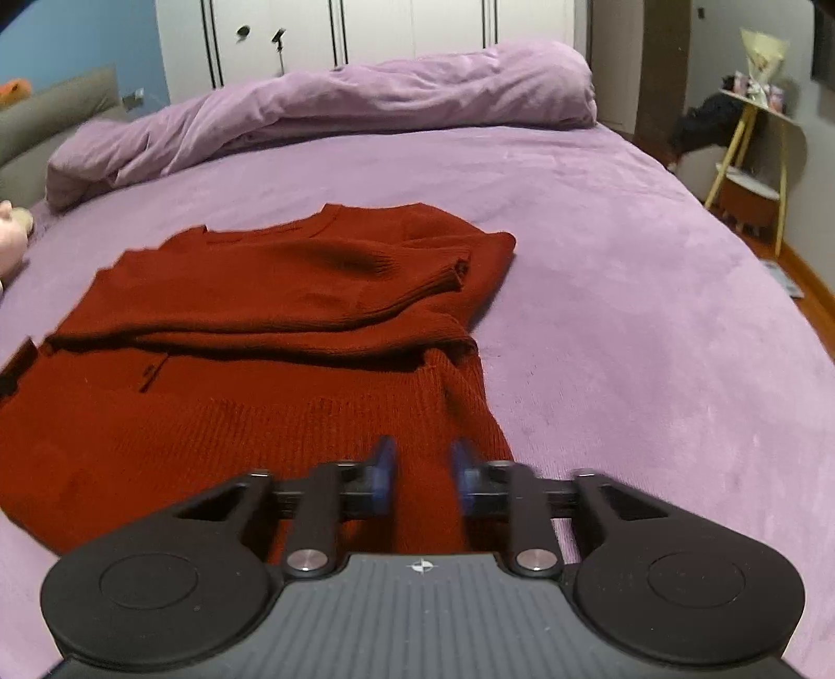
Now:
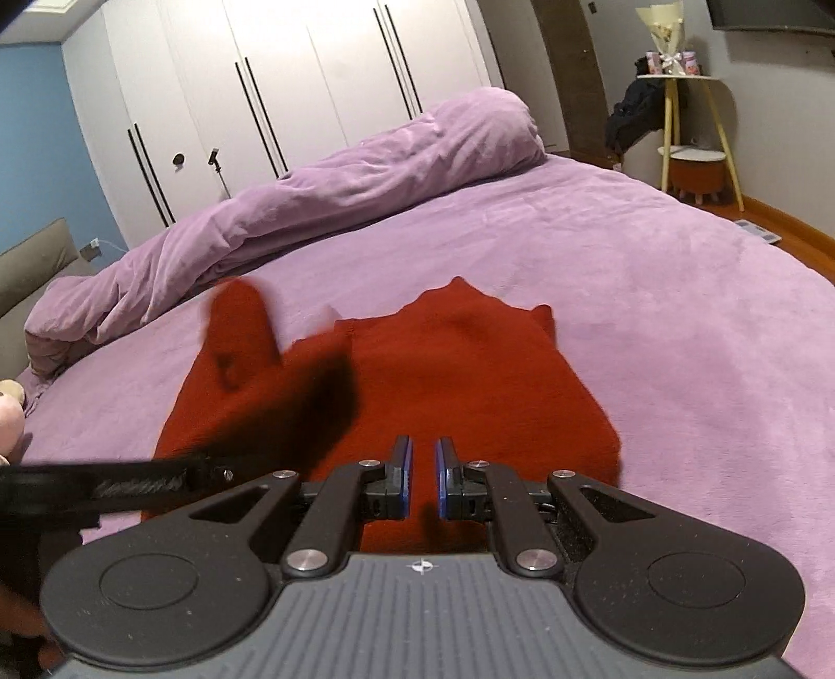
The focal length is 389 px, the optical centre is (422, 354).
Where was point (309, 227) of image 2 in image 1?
[343, 120]
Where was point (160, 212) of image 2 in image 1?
[212, 76]
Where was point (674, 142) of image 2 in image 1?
[733, 164]
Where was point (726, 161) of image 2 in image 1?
[778, 202]
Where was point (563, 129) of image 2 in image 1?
[634, 112]
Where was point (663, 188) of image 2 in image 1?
[706, 200]
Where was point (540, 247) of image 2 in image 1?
[540, 193]
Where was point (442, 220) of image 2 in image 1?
[466, 146]
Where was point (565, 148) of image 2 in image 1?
[630, 131]
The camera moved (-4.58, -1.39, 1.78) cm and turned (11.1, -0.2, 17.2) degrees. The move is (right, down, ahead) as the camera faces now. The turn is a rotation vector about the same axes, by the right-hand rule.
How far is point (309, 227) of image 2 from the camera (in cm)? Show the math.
In image 1: (343, 120)
Lens distortion: too large to triangulate
Estimated depth ≈ 77.1 cm
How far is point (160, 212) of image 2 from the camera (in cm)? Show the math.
In image 1: (212, 76)
Lens distortion: too large to triangulate
Estimated depth ≈ 186.7 cm
